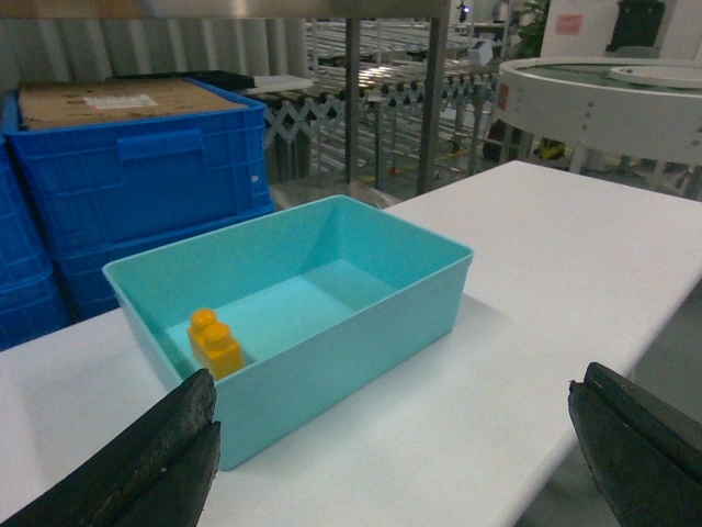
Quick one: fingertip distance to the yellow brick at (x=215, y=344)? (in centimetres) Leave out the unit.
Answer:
35.0
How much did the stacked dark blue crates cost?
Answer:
Can't tell from the photo.
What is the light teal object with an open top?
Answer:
It is a rectangular open box.
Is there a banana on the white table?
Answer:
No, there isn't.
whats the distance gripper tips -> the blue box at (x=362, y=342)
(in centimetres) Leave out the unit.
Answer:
29.8
